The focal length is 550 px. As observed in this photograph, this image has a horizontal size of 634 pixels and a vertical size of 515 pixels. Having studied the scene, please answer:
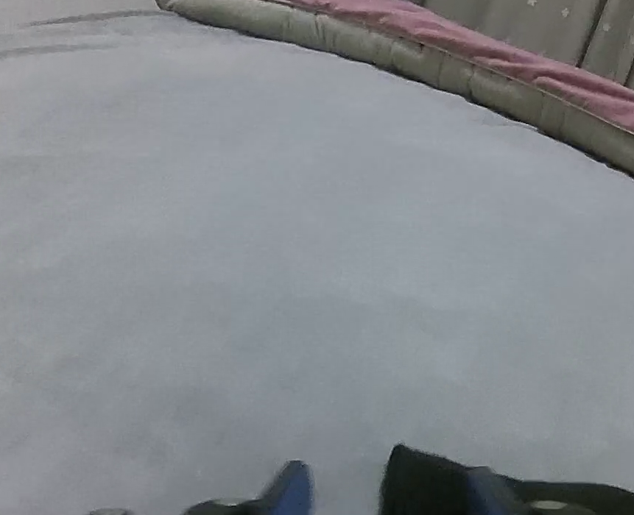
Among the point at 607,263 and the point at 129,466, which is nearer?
the point at 129,466

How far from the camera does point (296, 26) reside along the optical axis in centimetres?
88.0

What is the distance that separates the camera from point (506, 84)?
75.4cm

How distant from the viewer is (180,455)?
0.516 ft

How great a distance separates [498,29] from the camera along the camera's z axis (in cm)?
197.9

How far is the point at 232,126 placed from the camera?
434 mm

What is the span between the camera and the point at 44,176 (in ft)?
0.987

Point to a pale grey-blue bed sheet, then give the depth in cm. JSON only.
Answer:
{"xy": [208, 251], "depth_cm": 26.3}

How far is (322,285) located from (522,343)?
10.0 cm

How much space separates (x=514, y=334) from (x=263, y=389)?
134mm

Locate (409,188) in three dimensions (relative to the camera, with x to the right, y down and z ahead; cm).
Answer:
(6.5, -5.0, 39.2)

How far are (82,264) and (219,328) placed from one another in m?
0.075

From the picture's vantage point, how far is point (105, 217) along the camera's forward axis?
271 mm

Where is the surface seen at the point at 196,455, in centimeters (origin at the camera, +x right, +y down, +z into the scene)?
(-3.8, 5.9, 15.8)

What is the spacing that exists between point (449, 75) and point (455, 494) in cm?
74.8

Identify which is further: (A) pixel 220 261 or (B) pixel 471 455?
(A) pixel 220 261

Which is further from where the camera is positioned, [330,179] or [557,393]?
[330,179]

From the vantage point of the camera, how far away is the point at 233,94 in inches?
20.48
